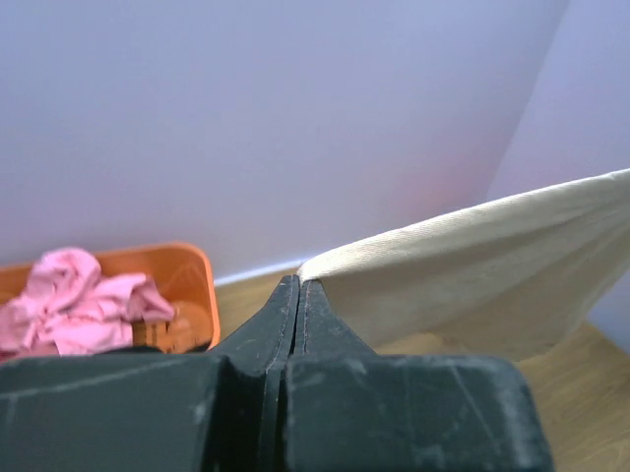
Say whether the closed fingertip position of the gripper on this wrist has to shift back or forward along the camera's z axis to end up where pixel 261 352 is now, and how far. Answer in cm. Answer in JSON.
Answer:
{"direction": "back", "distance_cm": 7.3}

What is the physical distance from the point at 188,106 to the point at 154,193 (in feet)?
0.541

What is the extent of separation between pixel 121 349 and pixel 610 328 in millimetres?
970

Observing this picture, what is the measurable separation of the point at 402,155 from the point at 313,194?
220 millimetres

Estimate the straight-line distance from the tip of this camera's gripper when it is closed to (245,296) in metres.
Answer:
0.715

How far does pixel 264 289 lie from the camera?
33.84 inches

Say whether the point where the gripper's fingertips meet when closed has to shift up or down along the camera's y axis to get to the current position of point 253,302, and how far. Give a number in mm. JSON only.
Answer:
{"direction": "down", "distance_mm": 115}

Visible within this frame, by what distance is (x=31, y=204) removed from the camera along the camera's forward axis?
23.04 inches

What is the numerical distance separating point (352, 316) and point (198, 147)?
1.819ft

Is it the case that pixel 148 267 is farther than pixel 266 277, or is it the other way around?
pixel 266 277

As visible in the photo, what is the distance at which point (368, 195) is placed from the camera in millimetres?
890

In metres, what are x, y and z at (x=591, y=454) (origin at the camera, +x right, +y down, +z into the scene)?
(0.447, 0.349, 0.624)

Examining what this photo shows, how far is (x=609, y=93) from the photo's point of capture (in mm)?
752

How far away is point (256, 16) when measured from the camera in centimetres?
55.7

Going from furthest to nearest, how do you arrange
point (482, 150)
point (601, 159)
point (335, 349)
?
point (482, 150) > point (601, 159) > point (335, 349)

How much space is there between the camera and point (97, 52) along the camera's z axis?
0.503 m

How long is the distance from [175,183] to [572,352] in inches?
33.01

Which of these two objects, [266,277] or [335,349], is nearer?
[335,349]

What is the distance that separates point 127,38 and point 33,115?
0.165 meters

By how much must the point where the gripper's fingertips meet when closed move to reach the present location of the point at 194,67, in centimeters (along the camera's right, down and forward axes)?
(-17.6, -27.3, 41.4)

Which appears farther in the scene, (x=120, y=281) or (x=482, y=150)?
(x=482, y=150)

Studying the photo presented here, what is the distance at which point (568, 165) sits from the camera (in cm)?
85.7

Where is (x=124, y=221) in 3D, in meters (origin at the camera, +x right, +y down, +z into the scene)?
(-0.340, -0.035, 0.673)

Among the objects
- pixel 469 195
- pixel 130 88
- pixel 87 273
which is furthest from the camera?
pixel 469 195

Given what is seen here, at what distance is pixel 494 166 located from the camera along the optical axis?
101.8 cm

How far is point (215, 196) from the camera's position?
2.361 ft

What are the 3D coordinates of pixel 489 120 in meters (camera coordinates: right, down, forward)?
(0.403, -0.284, 0.897)
